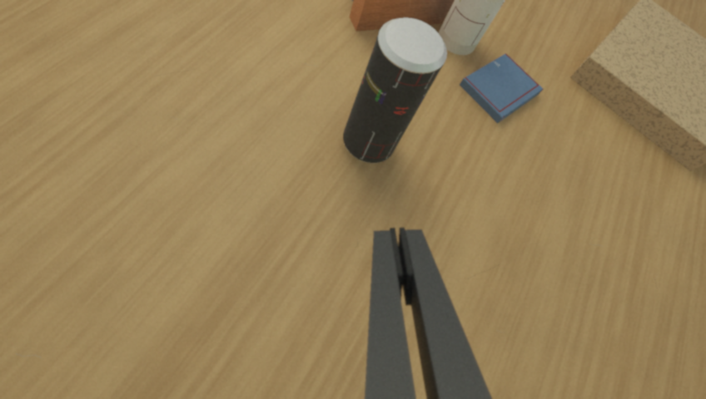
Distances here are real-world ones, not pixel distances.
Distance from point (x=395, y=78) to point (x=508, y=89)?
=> 0.233 metres
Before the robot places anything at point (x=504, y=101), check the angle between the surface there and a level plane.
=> 0 deg
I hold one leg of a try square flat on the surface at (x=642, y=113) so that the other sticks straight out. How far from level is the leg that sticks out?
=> 0 deg
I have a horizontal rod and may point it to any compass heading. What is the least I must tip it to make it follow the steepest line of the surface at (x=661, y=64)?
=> 0 deg
